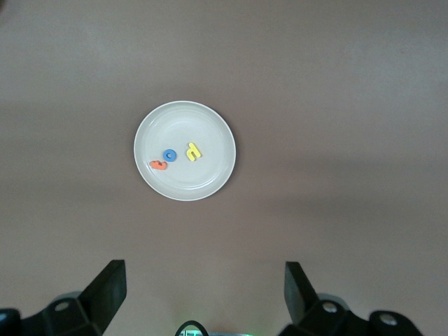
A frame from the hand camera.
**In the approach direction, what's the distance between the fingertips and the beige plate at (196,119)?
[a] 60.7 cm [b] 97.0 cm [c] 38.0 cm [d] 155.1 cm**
c

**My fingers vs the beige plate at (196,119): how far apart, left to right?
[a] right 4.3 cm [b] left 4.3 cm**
b

